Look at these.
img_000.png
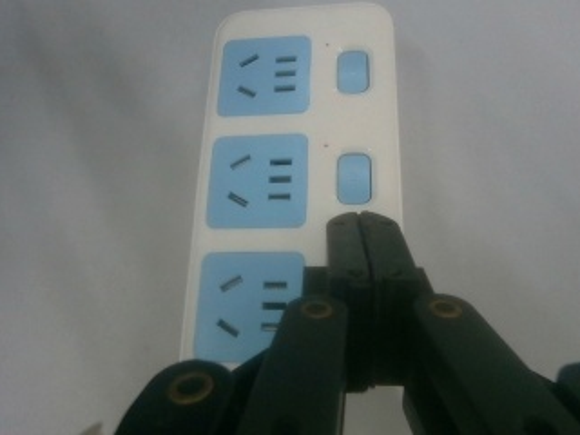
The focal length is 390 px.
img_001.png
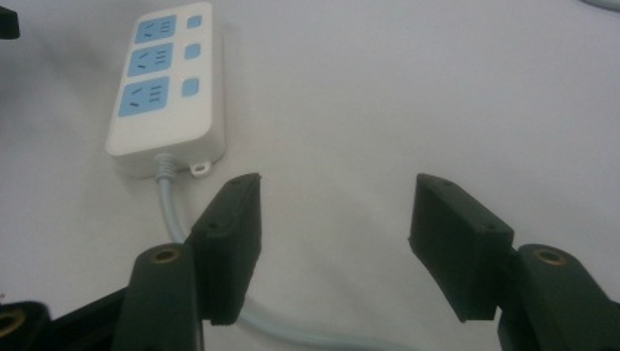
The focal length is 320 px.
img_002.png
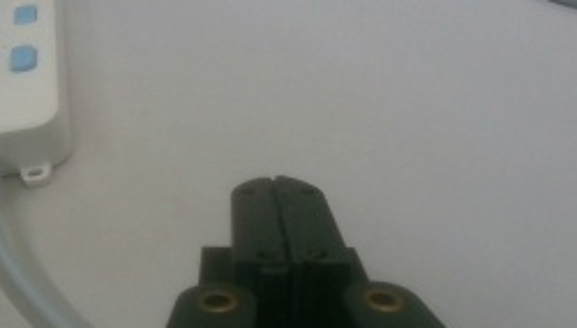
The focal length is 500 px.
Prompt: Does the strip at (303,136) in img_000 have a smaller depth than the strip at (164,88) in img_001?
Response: yes

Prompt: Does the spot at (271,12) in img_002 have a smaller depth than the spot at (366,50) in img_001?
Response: no

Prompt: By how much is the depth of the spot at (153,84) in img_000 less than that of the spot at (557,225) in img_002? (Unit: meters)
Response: 0.046 metres

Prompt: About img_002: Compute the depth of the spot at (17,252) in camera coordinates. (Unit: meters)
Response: roughly 0.196 metres

